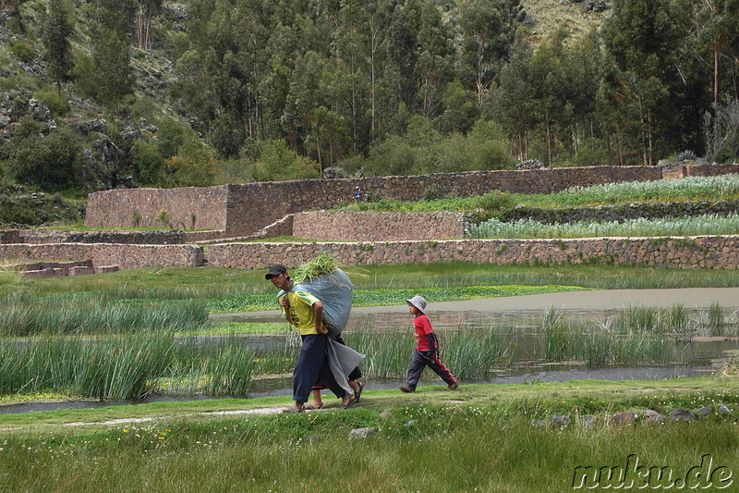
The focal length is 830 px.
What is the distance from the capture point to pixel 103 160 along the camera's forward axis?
221ft

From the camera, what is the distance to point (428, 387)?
12.1 meters

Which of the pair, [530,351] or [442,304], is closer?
[530,351]

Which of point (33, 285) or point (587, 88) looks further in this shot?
point (587, 88)

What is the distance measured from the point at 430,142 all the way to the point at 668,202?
28447mm

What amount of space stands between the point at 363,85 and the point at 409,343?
62751mm

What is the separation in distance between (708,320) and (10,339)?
14242mm

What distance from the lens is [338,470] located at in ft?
23.8

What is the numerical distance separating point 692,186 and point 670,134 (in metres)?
19.1

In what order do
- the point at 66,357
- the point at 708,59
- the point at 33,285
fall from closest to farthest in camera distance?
the point at 66,357
the point at 33,285
the point at 708,59

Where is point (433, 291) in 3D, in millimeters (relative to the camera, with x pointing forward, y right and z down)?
(26469, 2041, 1439)

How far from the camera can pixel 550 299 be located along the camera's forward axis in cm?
2398

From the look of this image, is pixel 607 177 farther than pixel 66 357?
Yes

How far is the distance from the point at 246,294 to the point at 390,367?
47.0 ft

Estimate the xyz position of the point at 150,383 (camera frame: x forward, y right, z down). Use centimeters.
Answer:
(1268, -334, 208)

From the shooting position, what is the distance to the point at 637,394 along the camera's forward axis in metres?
9.88

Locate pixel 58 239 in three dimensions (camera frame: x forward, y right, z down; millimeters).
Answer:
(46125, -17220, -409)

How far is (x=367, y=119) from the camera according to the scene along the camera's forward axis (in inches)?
2931

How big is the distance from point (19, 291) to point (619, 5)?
49.5 metres

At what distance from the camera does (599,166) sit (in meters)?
49.2

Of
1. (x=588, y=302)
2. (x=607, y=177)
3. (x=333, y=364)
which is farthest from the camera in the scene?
(x=607, y=177)

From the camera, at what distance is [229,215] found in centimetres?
4888

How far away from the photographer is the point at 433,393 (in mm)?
10938
